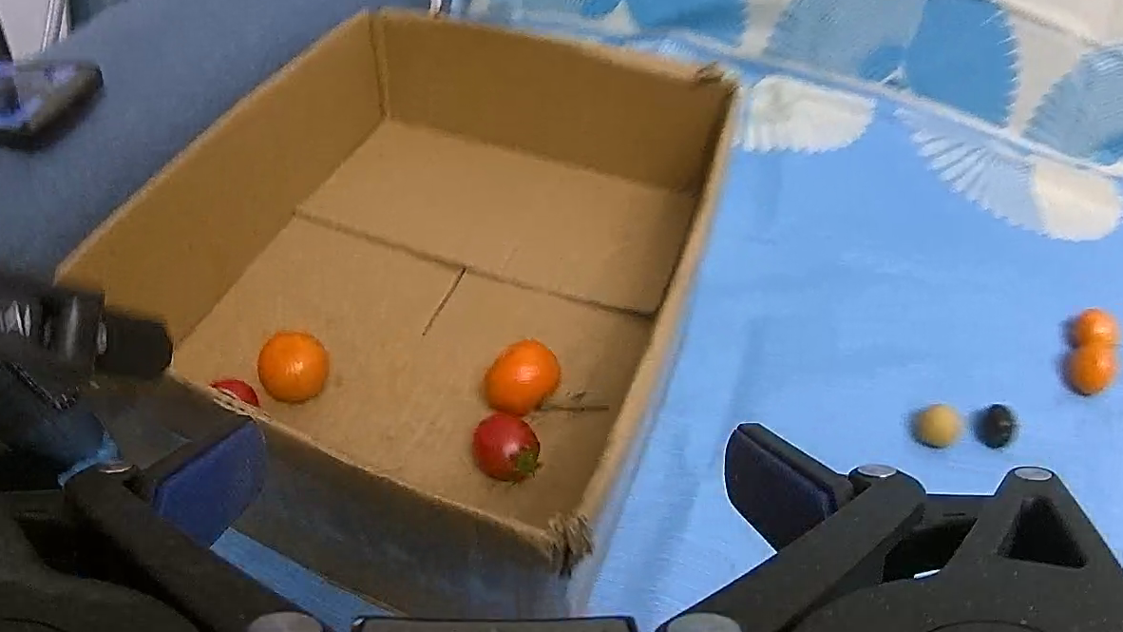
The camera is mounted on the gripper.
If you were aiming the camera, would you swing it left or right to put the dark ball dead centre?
Right
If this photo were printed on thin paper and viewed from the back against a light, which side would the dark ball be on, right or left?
Left
